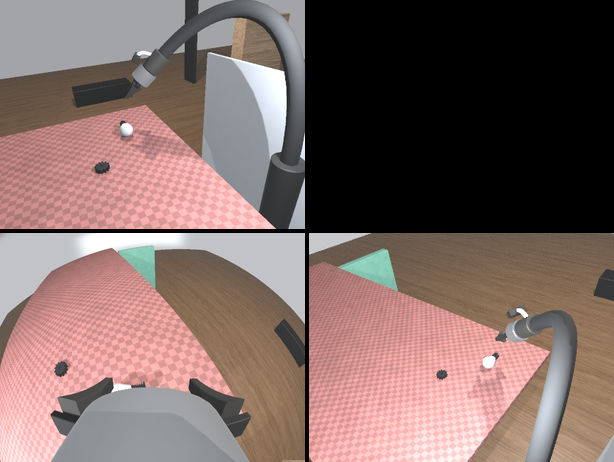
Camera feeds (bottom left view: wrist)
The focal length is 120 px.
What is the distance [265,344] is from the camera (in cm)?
120.3

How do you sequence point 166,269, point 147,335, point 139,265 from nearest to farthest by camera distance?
point 147,335 → point 139,265 → point 166,269

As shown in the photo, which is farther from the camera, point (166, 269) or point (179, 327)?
point (166, 269)

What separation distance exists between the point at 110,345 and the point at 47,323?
1.186 feet

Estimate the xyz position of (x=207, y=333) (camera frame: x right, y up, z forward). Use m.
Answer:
(0.627, 0.159, 1.316)

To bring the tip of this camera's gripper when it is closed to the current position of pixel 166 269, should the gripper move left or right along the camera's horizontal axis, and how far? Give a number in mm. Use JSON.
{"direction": "right", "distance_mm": 310}

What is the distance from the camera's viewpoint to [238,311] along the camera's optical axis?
154.5cm

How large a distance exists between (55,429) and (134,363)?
0.861ft

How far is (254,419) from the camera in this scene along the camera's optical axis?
2.456 ft

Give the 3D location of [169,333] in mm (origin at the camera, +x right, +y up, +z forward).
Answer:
(47, 36, 327)

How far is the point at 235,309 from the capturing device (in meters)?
1.575

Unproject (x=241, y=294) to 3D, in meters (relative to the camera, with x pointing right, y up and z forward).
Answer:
(1.732, 1.032, 1.853)

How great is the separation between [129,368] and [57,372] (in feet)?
0.650

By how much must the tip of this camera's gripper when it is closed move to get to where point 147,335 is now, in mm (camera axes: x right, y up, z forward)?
(-12, 66, 209)

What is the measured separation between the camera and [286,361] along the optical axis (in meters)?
1.025

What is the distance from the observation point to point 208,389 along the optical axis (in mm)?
87

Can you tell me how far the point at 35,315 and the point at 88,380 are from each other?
583 millimetres

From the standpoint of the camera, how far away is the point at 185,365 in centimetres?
27.4

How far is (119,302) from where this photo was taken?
41.7 cm

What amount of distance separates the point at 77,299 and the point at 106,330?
0.952 feet

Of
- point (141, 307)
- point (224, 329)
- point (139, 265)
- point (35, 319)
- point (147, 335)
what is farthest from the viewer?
point (139, 265)

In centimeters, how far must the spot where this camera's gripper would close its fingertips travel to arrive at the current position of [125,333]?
24.1

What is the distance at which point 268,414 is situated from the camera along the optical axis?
73.7cm

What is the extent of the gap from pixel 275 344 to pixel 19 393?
97.13 inches

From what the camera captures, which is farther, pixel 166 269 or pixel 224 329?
pixel 166 269

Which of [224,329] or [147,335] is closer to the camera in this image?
[147,335]
